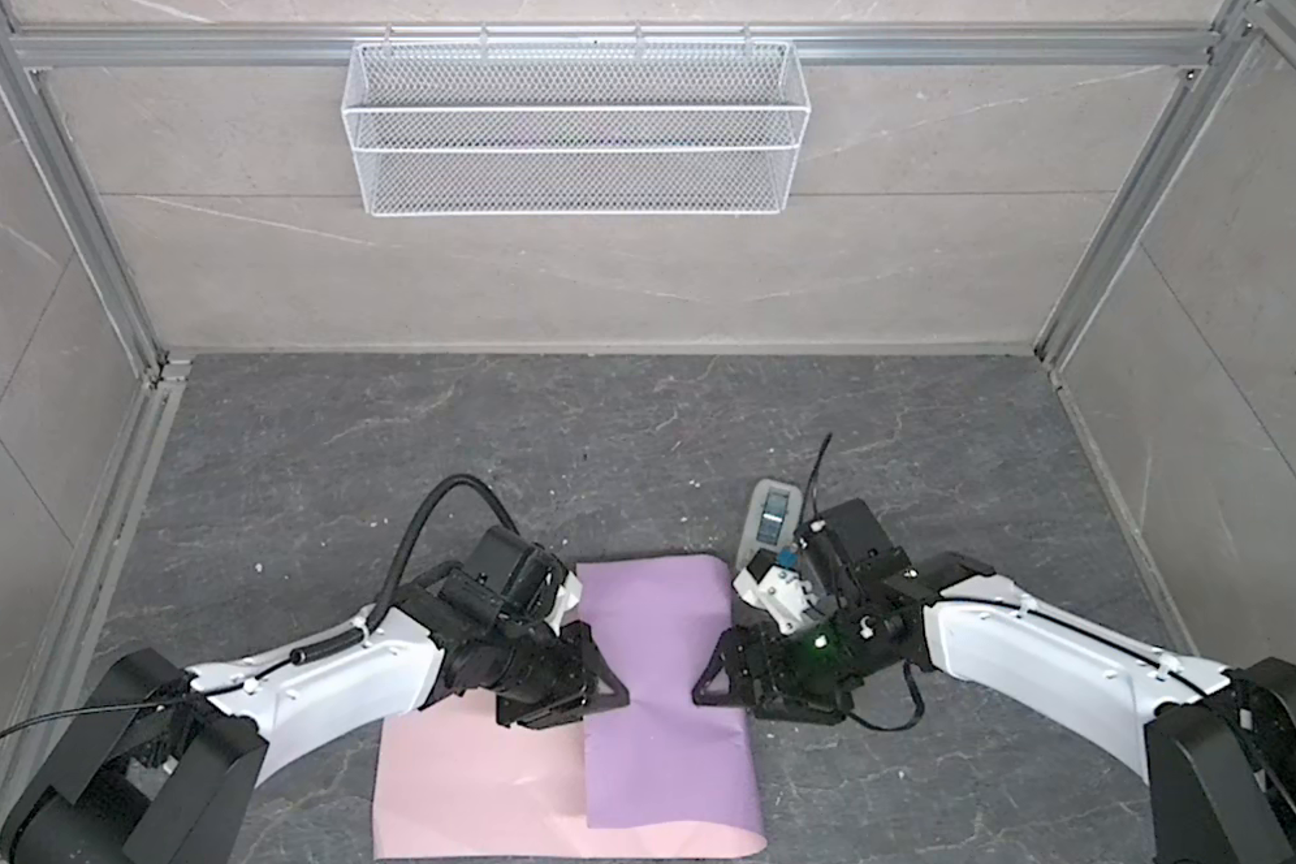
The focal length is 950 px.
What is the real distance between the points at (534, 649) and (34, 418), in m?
0.621
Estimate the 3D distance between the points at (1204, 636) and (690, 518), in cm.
56.3
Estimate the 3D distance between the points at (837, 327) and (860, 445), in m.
0.186
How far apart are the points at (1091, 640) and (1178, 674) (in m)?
0.054
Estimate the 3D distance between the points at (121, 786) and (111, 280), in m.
0.806
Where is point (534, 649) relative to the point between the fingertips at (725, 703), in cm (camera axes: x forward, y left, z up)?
-10.0, 17.2, 7.2
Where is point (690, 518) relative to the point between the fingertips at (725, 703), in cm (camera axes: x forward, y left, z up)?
20.2, 0.4, 15.1
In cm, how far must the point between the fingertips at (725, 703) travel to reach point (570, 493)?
31.8
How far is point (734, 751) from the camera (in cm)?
82.9
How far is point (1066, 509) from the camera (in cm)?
108.4
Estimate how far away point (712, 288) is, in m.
1.190
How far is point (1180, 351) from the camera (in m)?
1.041
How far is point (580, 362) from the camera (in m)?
1.220
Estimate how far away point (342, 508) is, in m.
1.081
